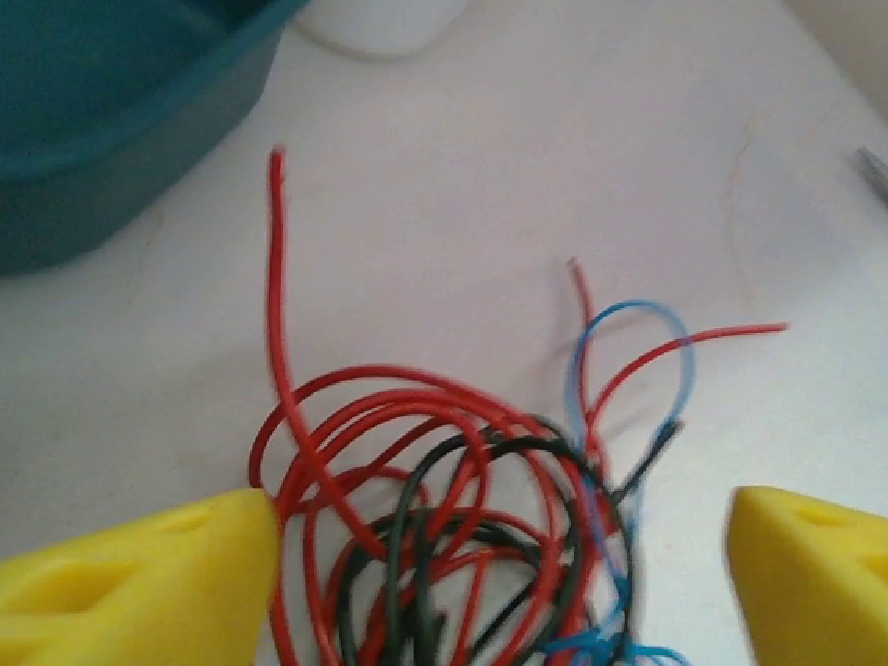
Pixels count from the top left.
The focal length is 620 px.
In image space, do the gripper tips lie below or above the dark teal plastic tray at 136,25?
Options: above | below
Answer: below
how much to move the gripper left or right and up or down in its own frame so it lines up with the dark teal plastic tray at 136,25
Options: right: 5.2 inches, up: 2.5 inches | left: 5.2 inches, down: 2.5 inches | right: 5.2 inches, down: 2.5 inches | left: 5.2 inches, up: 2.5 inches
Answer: left: 5.2 inches, up: 2.5 inches
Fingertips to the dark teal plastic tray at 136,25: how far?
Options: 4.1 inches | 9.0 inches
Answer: 9.0 inches
